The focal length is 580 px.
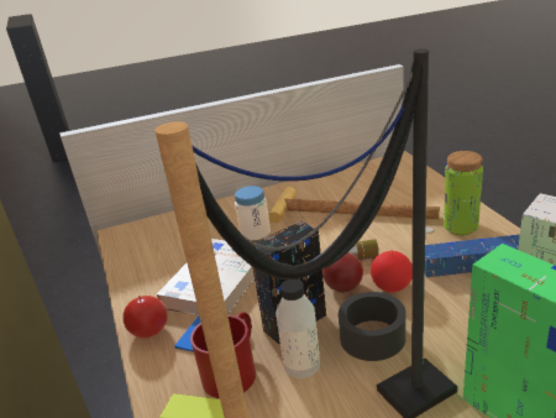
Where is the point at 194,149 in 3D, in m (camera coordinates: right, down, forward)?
(-0.064, -0.047, 0.465)

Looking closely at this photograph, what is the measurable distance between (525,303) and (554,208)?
18.5 cm

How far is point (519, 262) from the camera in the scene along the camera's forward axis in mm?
617

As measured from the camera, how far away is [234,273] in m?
0.993

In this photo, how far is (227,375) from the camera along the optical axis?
56.1 centimetres

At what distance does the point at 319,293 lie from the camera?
2.899ft

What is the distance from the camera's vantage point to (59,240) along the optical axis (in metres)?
2.546

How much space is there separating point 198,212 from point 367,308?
1.549ft

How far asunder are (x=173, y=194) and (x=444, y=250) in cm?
62.1

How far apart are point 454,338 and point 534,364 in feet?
0.745

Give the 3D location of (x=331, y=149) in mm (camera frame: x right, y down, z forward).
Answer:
(130, -142, 1381)

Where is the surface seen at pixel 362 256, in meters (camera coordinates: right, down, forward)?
(0.151, 0.085, 1.019)

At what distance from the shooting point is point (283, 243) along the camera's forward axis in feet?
2.676

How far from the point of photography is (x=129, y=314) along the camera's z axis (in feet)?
2.931

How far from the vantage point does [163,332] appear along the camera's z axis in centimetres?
92.9

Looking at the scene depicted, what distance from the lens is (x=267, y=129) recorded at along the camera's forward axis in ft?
4.280
